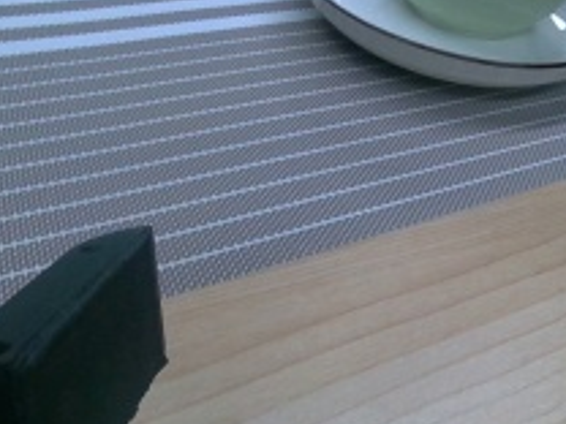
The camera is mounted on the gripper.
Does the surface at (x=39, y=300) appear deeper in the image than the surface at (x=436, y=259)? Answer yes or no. No
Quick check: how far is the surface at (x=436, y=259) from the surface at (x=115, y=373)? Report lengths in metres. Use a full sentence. The direct distance between the surface at (x=436, y=259) and the surface at (x=115, y=373) works out to 0.159 metres.
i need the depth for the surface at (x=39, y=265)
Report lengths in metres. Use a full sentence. The range from the camera to the surface at (x=39, y=265) is 0.203 metres.
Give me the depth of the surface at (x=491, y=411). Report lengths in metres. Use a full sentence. Relative to the camera, the surface at (x=491, y=411) sits at a depth of 0.177 metres.
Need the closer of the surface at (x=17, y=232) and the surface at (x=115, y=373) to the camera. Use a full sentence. When the surface at (x=17, y=232) and the surface at (x=115, y=373) are compared by distance to the camera, the closer is the surface at (x=115, y=373).
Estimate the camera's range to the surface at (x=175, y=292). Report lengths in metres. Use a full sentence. In camera coordinates, the surface at (x=175, y=292) has a depth of 0.199 metres.
